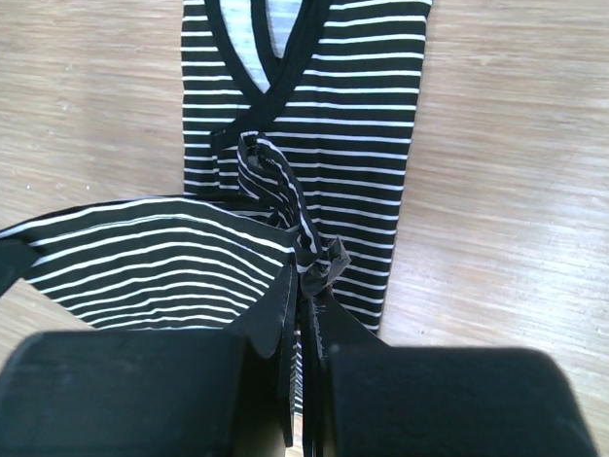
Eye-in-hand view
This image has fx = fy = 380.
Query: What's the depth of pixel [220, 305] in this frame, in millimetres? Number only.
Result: 214
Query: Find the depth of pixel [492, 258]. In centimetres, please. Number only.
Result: 22.9
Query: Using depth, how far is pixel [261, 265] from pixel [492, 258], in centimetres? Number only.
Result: 14.6
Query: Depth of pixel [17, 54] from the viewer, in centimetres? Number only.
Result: 34.1
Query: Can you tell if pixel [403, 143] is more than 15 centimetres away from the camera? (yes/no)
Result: Yes
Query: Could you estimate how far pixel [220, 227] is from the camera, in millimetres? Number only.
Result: 176
